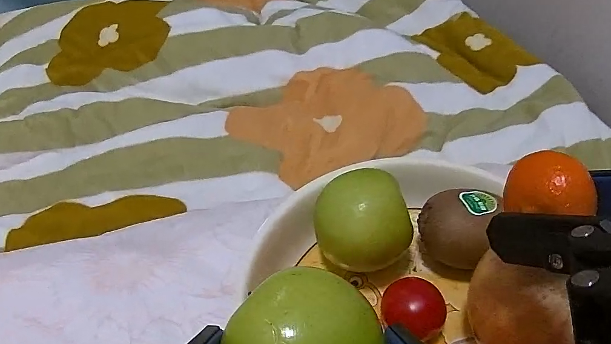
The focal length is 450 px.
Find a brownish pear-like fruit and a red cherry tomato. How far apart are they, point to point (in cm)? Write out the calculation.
Brownish pear-like fruit: pixel (519, 313), depth ≈ 16.9 cm
Red cherry tomato: pixel (412, 306), depth ≈ 20.7 cm
Difference in the image plane ≈ 3.8 cm
Depth difference = 20.7 − 16.9 = 3.8 cm
Straight-line distance = √(difference in the image plane² + depth difference²) = √(3.8² + 3.8²) = 5.4 cm
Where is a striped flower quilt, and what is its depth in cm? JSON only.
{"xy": [192, 64], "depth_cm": 67.5}
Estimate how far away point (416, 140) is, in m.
0.60
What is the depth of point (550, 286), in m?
0.17
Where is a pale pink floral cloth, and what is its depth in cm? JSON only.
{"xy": [83, 296], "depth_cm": 24.2}
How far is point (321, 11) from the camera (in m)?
0.75
